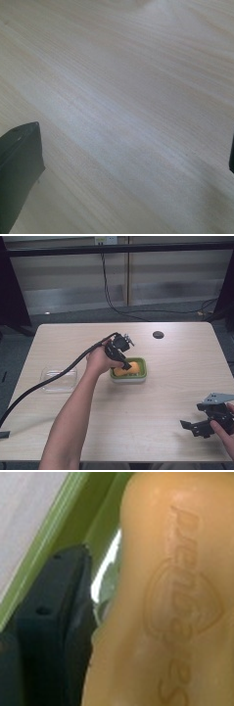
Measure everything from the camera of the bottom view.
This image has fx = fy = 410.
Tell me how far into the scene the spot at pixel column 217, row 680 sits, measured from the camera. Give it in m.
Around 0.09 metres.

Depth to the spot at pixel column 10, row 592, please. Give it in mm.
It's roughly 117 millimetres from the lens.

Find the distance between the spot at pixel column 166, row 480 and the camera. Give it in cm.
It's roughly 10 centimetres from the lens.

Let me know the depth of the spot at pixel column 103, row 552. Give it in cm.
Depth: 15 centimetres.

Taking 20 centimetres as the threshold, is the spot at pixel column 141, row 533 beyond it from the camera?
no

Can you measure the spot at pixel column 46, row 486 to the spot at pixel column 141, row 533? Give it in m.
I get 0.08 metres.

